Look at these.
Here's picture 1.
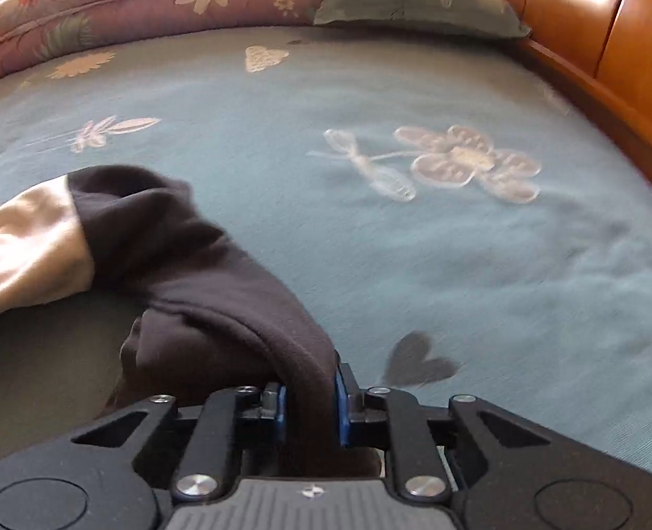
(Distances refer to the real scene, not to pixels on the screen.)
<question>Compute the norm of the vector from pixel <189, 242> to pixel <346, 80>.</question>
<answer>Somewhere around 404 mm.</answer>
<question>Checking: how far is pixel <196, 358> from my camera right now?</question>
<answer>Close to 127 mm.</answer>
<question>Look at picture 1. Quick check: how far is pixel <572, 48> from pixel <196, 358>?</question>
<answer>roughly 773 mm</answer>
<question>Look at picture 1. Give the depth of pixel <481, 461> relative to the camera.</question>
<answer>It's about 61 mm away.</answer>
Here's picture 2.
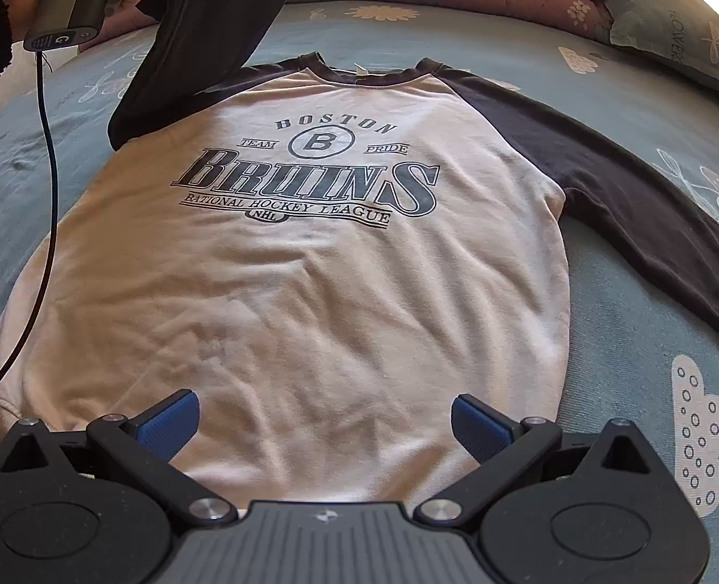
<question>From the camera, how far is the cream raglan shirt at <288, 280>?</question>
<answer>The cream raglan shirt at <288, 280> sits about 236 mm away.</answer>
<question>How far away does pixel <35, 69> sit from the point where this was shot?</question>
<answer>It's roughly 1110 mm from the lens.</answer>
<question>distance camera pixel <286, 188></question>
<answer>304 mm or so.</answer>
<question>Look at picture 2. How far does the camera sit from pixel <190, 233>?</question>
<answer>Estimated at 281 mm.</answer>
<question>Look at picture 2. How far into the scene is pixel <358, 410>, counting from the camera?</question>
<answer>Depth: 196 mm.</answer>
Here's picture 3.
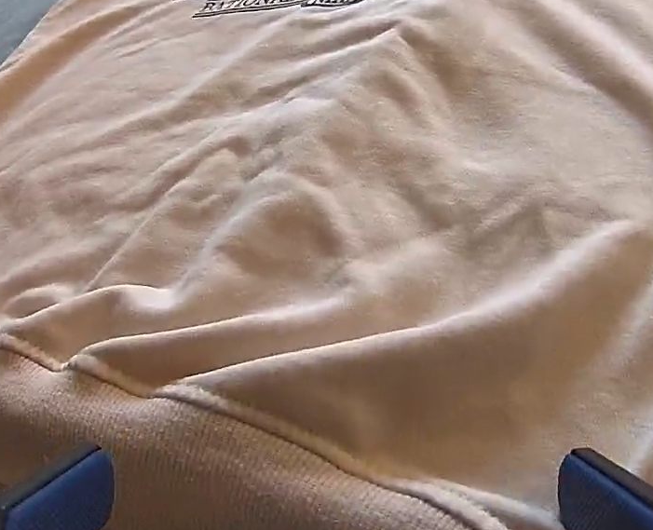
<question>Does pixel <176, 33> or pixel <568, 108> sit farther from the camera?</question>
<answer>Pixel <176, 33> lies farther out.</answer>
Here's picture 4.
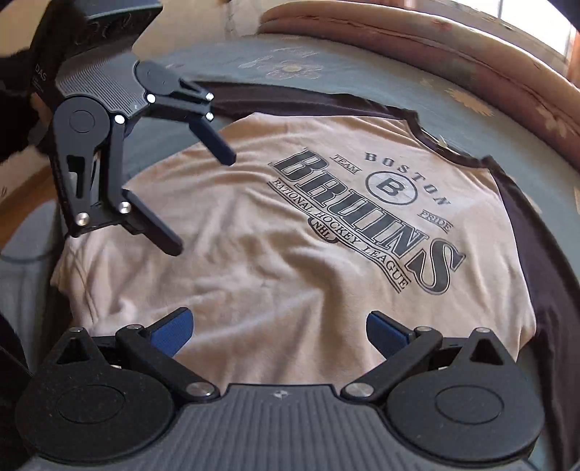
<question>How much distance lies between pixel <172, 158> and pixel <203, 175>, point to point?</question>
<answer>roughly 59 mm</answer>
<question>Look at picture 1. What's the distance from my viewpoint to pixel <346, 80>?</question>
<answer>That's 489 mm.</answer>
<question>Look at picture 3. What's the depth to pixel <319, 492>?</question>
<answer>Estimated at 158 mm.</answer>
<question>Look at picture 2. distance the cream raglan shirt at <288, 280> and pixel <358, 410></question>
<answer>Somewhere around 90 mm.</answer>
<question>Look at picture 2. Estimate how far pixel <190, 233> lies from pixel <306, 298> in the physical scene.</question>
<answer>They're about 120 mm apart.</answer>
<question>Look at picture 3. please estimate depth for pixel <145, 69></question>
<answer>It's about 334 mm away.</answer>
